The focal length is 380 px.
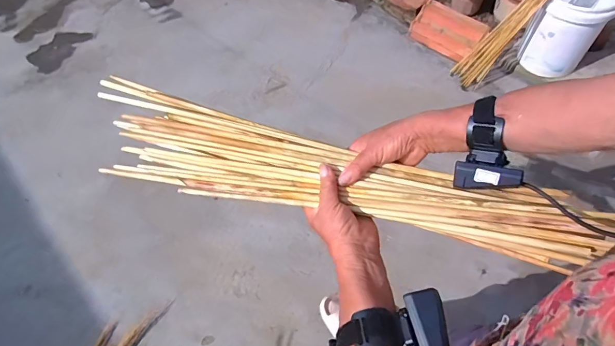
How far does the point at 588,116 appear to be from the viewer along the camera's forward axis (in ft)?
1.06

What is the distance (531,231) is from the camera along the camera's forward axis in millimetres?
411

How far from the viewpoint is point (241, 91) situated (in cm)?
189.0

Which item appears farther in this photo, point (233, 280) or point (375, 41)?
point (375, 41)

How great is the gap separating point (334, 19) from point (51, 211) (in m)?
1.68

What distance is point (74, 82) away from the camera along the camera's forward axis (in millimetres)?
1952

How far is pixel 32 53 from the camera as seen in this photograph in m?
2.14

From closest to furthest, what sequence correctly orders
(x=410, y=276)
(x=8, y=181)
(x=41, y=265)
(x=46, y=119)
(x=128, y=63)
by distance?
(x=410, y=276) → (x=41, y=265) → (x=8, y=181) → (x=46, y=119) → (x=128, y=63)

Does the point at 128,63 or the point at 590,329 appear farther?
the point at 128,63

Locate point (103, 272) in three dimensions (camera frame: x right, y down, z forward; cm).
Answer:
(-73.3, 35.8, 141.7)

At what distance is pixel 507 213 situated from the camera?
416mm

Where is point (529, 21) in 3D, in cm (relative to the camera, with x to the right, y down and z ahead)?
(95.3, -64.9, 157.0)

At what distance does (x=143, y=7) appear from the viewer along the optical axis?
2.31 metres

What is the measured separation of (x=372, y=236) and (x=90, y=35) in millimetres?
2372

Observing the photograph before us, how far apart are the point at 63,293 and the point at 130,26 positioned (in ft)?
4.98

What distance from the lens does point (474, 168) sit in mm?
409

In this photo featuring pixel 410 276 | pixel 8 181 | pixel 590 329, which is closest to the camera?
pixel 590 329

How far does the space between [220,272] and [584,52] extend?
1.71 m

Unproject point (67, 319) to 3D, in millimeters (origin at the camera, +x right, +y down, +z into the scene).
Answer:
(-805, 493, 1327)

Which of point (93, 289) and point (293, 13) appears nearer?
point (93, 289)

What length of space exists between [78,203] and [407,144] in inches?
57.34

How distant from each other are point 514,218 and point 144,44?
2.17 meters

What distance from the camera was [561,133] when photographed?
1.138 feet
